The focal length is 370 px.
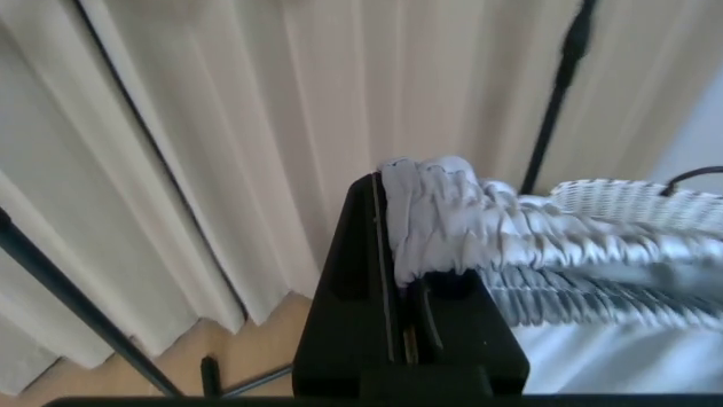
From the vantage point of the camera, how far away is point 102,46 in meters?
0.538

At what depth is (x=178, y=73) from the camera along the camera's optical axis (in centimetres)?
61.9

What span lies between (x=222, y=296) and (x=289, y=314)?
220mm

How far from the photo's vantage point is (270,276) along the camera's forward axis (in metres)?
1.043

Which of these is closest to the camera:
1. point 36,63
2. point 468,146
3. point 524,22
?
point 36,63

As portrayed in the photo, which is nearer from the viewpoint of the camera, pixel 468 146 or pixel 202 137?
pixel 202 137

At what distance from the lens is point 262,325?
1.096 meters

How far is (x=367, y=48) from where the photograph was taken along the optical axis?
664 millimetres

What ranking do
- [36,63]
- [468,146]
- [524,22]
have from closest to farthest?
[36,63]
[524,22]
[468,146]

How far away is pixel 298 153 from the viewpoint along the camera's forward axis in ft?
2.607

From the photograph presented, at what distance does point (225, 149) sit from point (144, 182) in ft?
0.529

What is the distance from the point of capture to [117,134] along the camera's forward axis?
25.27 inches

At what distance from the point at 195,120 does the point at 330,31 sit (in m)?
0.289

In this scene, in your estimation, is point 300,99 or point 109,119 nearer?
point 109,119

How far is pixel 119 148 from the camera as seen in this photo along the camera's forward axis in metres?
0.668

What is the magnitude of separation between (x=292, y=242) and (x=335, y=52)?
1.561 feet

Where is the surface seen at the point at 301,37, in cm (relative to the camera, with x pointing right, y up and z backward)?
(-10.6, 29.5, -66.7)

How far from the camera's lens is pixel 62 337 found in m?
0.917

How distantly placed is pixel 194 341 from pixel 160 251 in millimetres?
332

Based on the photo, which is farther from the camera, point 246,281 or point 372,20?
point 246,281

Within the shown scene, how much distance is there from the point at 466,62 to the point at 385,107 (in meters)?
0.180

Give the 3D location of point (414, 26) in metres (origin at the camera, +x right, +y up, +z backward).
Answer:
(0.099, 0.334, -0.714)

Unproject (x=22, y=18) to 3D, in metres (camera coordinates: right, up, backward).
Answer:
(-0.476, 0.259, -0.525)
